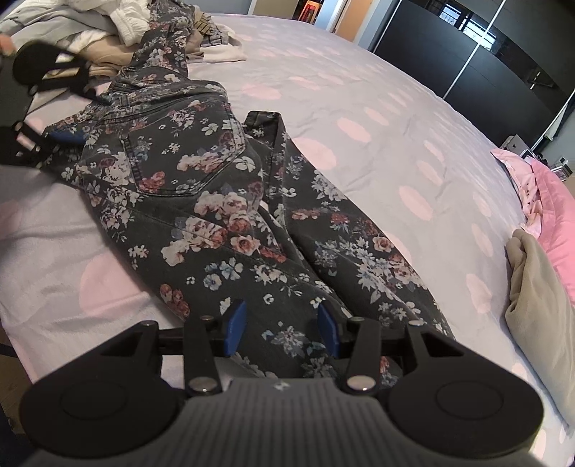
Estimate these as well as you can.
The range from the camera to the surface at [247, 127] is 30.7 cm.
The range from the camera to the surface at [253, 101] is 37.3 cm.
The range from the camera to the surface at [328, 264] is 22.2 cm.
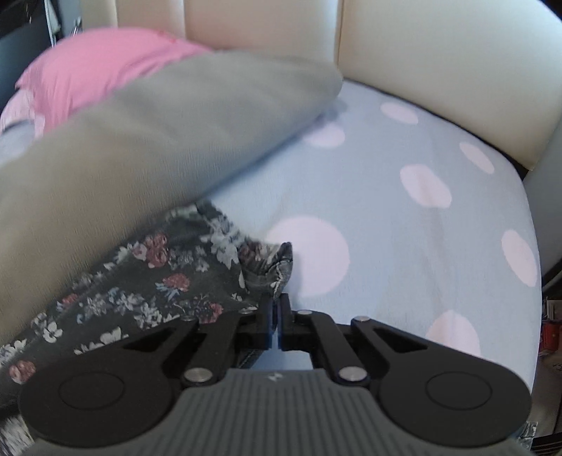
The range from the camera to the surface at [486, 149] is 33.5 cm.
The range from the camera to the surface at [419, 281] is 18.1 cm.
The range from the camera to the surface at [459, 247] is 20.3 cm.
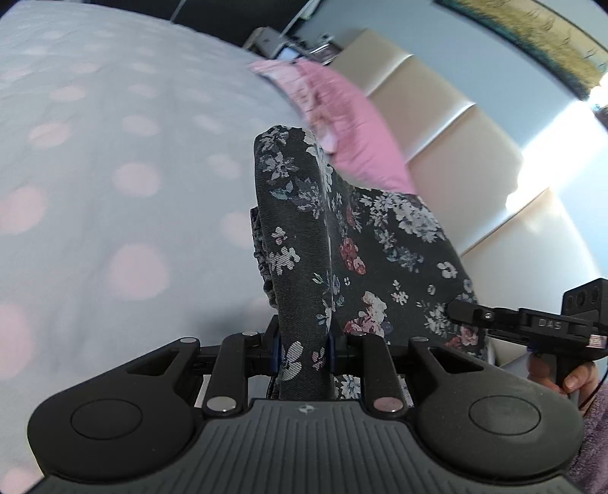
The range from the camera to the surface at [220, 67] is 76.7 cm.
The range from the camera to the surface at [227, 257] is 36.6 cm.
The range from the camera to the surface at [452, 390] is 6.3 cm.
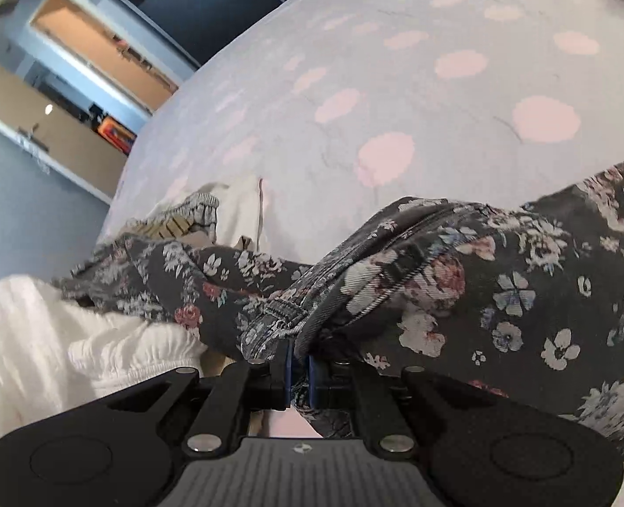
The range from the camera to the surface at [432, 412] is 6.8 cm.
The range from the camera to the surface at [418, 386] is 8.0 cm.
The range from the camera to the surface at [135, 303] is 25.4 cm.
